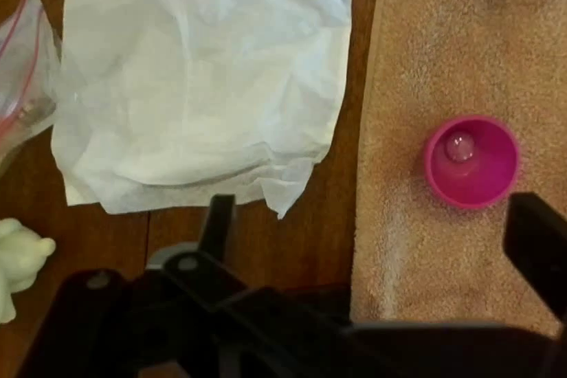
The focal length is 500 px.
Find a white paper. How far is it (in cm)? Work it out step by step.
Position in the image: (209, 8)
Edges: (62, 53), (345, 79)
Size in the image = sqrt((345 - 62)^2 + (79 - 53)^2) = 284 px
Actual size ≈ 19.0 cm
Depth = focal length * actual size / size in the image = 500 * 19.0 / 284 = 33.5 cm
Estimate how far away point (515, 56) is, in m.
0.332
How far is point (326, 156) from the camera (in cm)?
34.9
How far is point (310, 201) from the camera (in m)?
0.355
